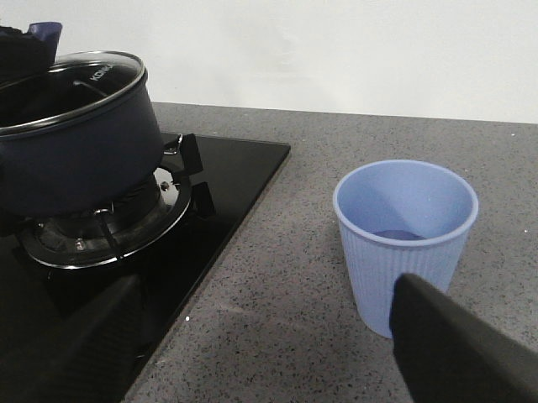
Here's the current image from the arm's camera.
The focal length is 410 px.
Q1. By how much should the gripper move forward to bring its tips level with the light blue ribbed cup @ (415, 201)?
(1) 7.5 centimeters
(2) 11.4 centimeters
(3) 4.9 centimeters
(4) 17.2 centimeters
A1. (4)

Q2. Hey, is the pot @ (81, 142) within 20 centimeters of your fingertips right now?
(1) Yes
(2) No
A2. (2)

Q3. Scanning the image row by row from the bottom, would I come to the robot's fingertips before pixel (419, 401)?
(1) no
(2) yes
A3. (1)

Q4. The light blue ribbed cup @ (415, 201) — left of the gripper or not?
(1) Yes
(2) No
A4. (2)

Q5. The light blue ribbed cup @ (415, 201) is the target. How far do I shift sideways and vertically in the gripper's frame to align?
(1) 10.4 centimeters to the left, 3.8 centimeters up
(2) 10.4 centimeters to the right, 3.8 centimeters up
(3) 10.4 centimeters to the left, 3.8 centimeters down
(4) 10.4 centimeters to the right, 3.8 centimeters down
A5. (4)

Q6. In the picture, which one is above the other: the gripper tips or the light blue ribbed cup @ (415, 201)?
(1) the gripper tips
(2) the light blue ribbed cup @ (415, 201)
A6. (2)

